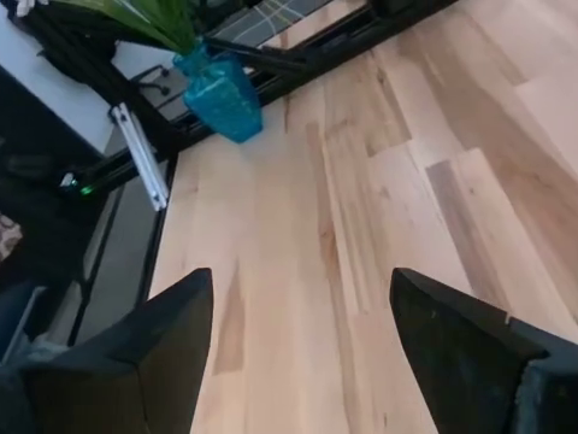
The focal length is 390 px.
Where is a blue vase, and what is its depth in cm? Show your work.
Position in the image: (219, 95)
Edges: (194, 51), (245, 140)
Size in the image = √((245 - 194)² + (140 - 51)²) = 103 px
Real size ≈ 12.3 cm
Depth = focal length · real size / size in the image = 390 · 12.3 / 103 = 46.6 cm
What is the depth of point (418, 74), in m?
0.405
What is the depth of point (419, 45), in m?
0.431
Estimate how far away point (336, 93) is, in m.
0.464
